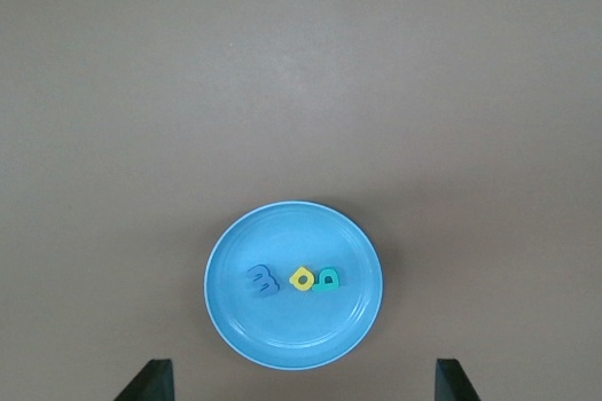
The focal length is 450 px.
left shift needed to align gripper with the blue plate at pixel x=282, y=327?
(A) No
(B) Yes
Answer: (B)
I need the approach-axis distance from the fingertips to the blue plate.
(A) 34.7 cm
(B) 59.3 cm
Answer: (A)
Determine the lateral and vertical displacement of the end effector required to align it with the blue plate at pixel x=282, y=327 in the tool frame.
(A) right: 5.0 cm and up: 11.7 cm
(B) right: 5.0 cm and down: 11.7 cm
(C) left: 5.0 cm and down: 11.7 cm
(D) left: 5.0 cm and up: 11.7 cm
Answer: (C)
